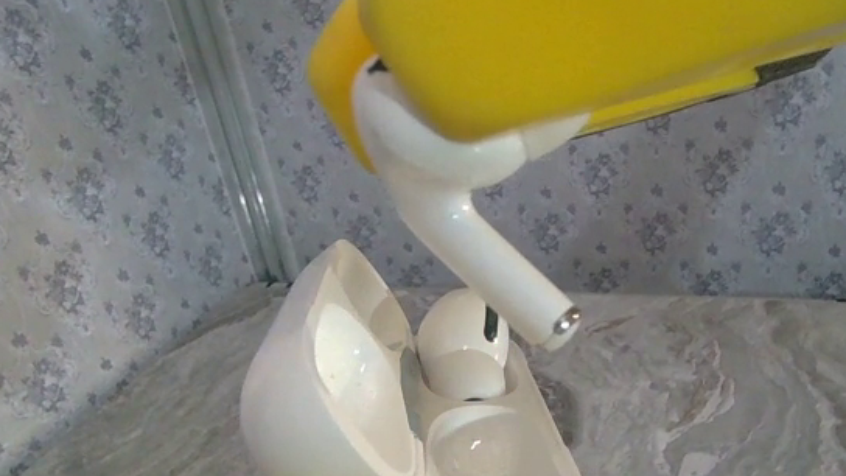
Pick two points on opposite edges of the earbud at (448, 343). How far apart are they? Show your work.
Physical size ≈ 1.4 cm
Opposite edges: (415, 341), (507, 348)
Size in the image = √((507 - 415)² + (348 - 341)²) = 92 px
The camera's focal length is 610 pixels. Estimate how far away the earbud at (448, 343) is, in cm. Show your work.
Depth = focal length × physical size / size in the image = 610 × 1.4 / 92 = 9.3 cm
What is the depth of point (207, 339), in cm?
62.5
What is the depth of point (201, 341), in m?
0.623
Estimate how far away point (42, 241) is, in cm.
51.6
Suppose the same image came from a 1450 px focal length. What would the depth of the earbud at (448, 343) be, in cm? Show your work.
Depth = focal length × physical size / size in the image = 1450 × 1.4 / 92 = 22.1 cm
